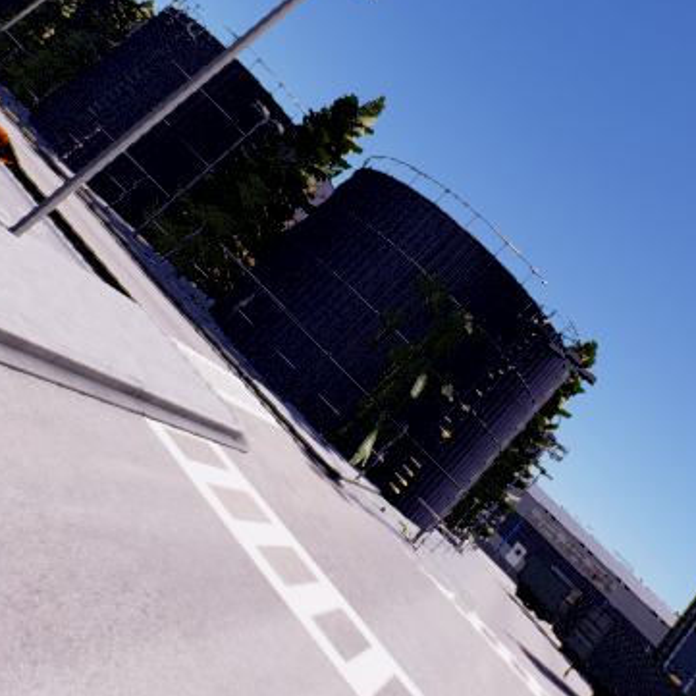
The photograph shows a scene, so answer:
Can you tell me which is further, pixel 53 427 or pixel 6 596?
pixel 53 427

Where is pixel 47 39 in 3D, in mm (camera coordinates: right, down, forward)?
(-23163, -24151, 47672)

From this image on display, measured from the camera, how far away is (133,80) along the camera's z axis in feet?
129

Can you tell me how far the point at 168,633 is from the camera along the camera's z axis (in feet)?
21.8

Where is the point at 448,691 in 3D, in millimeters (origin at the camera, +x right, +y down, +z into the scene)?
(2099, 6732, 13209)

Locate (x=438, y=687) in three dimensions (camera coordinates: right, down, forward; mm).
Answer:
(1856, 6477, 12866)

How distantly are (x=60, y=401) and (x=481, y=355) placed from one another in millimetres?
24244

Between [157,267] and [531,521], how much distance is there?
202 feet

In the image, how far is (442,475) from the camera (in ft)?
107

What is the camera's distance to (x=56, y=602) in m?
5.65

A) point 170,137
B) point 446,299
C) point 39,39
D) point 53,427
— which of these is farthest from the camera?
point 39,39

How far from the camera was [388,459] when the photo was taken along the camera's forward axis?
30.7 m

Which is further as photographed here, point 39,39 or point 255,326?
point 39,39

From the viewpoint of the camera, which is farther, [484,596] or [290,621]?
[484,596]

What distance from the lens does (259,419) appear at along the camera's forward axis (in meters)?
21.1

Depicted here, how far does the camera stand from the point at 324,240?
32.9m

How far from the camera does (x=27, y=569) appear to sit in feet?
18.6

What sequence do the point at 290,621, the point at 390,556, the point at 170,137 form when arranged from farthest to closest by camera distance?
the point at 170,137 > the point at 390,556 > the point at 290,621

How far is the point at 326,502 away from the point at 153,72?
32.3m

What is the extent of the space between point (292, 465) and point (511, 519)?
6579 cm

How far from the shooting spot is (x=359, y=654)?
10.7m

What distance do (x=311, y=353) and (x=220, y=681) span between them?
78.5ft

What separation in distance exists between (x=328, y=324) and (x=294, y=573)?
20024 millimetres
